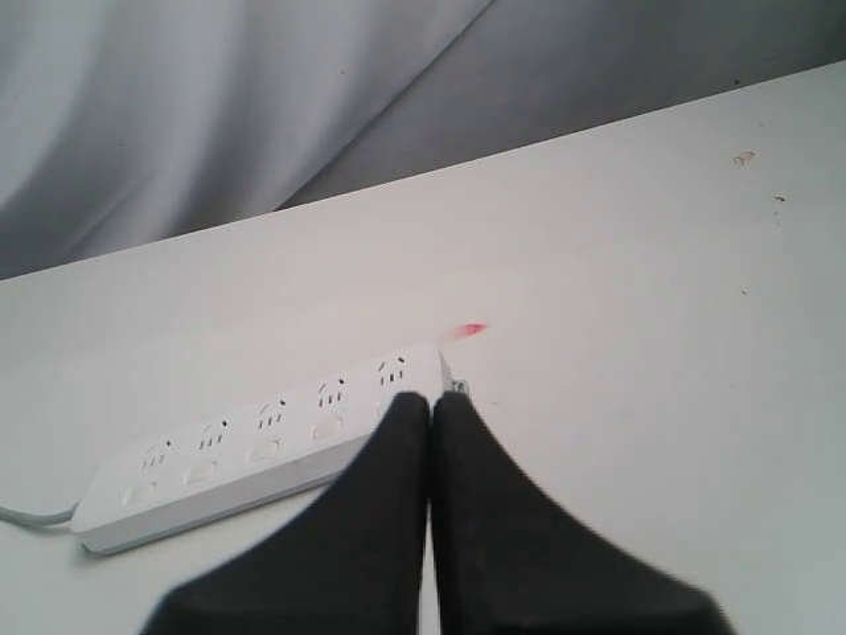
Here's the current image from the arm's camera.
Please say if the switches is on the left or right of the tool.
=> Left.
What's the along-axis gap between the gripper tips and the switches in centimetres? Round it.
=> ~23 cm.
